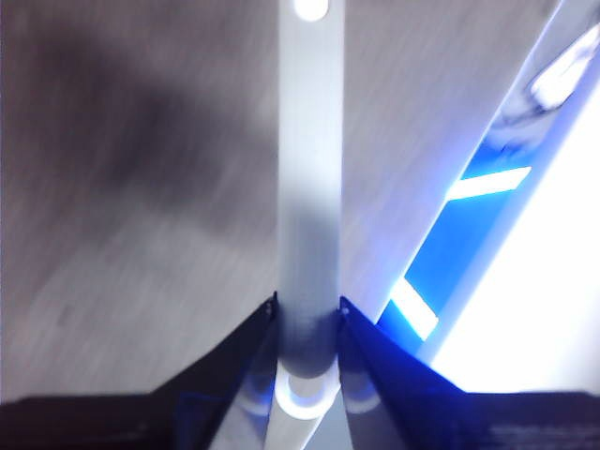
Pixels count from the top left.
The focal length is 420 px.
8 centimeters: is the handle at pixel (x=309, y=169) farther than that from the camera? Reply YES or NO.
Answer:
YES
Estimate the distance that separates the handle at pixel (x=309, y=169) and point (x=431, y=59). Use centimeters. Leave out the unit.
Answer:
16.1
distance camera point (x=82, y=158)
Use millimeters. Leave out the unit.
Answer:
223
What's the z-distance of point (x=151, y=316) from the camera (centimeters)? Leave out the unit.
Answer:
23.4
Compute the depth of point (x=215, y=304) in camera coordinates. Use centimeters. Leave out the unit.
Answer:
23.6
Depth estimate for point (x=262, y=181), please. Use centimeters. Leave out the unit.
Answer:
23.2
